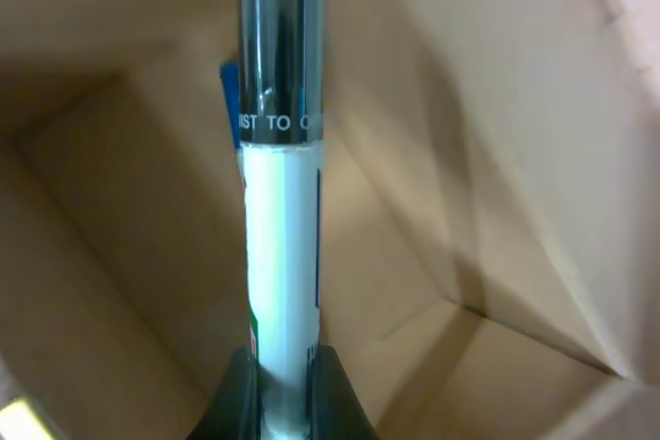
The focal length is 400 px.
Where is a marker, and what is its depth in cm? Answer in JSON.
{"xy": [281, 36], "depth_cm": 6.5}
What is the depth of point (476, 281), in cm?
16.5
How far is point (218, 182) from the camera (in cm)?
19.0
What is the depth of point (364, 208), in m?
0.199
